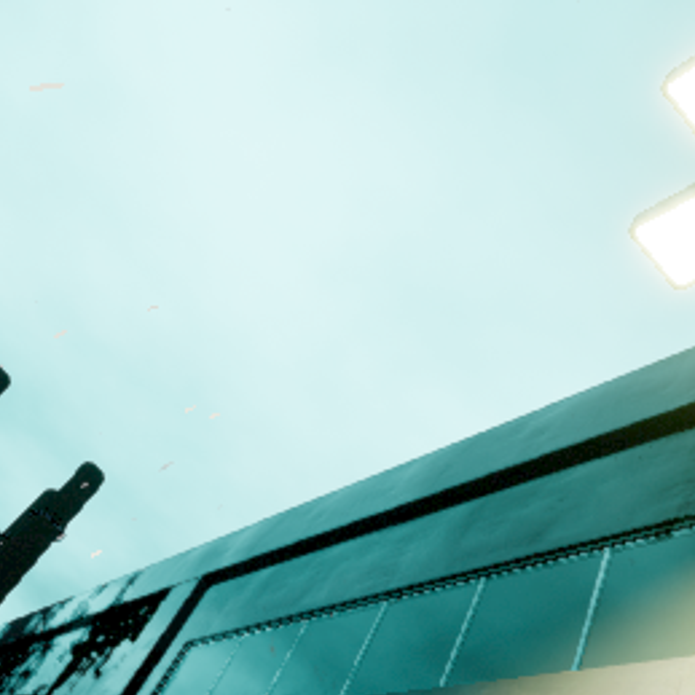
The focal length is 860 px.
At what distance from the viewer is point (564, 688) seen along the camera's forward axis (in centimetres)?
698

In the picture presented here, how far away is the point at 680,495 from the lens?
7938mm

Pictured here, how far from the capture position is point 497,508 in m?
9.92

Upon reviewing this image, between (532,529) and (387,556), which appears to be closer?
(532,529)

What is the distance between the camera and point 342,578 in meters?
11.2

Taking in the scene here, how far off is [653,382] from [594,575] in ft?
7.44

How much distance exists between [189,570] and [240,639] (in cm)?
318

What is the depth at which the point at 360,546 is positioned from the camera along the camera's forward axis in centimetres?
1159

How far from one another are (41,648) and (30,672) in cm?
98

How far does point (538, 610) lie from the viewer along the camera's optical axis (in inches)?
323

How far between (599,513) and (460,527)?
6.69 feet

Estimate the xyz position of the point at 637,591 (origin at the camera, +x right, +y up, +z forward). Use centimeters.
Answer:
(236, -205, 751)

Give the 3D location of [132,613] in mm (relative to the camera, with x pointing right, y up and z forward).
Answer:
(-4158, -5081, 16008)

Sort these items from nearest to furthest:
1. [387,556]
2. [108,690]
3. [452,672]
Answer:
[452,672]
[387,556]
[108,690]

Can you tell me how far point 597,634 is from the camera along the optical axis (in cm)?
742

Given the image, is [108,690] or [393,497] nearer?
[393,497]

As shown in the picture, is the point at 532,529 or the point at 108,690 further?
the point at 108,690

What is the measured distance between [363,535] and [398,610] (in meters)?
2.00

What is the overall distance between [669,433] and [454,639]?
9.58 feet

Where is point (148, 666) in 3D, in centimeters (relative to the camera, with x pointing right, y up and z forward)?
(-315, -499, 1312)

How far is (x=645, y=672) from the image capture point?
6.57m

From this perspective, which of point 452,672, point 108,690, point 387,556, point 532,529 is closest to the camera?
point 452,672

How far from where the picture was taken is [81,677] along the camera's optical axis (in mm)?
15262
